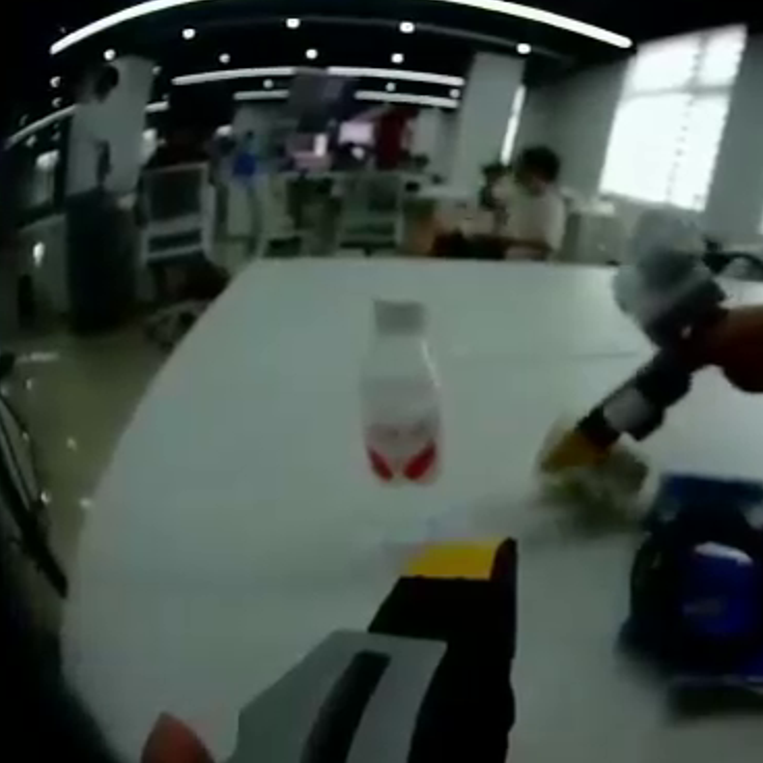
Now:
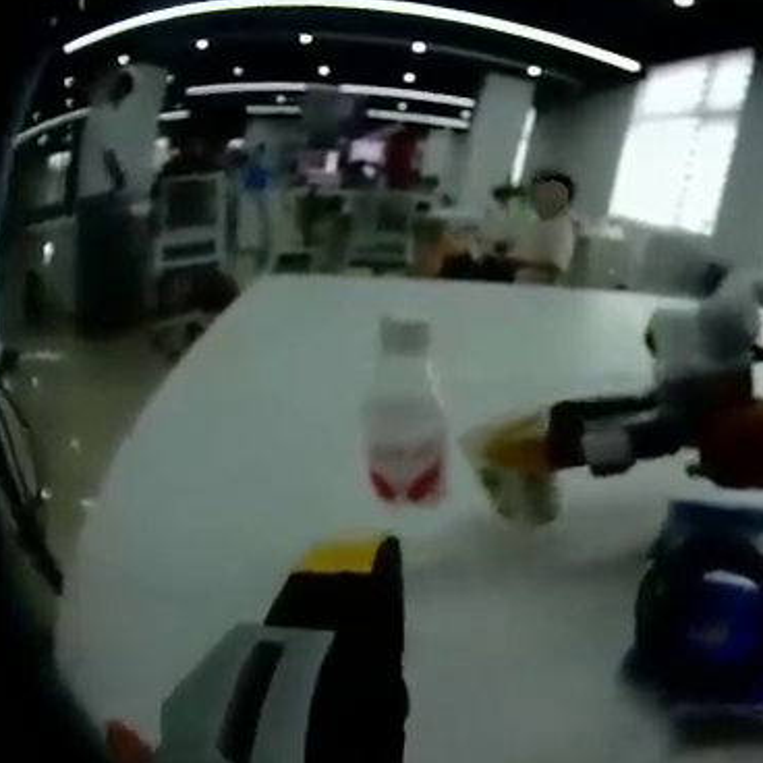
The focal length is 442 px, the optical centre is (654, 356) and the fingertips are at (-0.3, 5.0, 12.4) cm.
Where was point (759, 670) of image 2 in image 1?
[754, 643]
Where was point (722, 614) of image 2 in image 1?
[716, 588]
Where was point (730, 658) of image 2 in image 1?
[725, 631]
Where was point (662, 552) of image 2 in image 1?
[656, 525]
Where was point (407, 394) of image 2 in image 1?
[402, 375]
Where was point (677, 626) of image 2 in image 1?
[672, 599]
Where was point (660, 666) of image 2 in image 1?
[656, 639]
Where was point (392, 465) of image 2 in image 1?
[389, 445]
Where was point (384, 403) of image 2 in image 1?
[379, 383]
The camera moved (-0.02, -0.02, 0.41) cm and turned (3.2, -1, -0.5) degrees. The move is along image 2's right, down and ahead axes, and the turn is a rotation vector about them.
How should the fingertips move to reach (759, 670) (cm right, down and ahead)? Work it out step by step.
Same point in image 1: (754, 643)
Lens distortion: too large to triangulate
Estimated depth ≈ 21.4 cm
Right of the camera ≈ 6.5 cm
Down from the camera ≈ 19.2 cm
From the fingertips = (right, down, depth) − fingertips = (6.5, 19.2, 21.4) − (-0.3, 5.0, 12.4) = (6.8, 14.2, 9.0) cm
Would the fingertips close on that exact spot? no
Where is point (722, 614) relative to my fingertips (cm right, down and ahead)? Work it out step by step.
Same point in image 1: (716, 588)
Lens distortion: too large to triangulate
Estimated depth ≈ 25.2 cm
Right of the camera ≈ 4.5 cm
Down from the camera ≈ 17.0 cm
From the fingertips = (right, down, depth) − fingertips = (4.5, 17.0, 25.2) − (-0.3, 5.0, 12.4) = (4.8, 12.0, 12.8) cm
Would the fingertips close on that exact spot? no
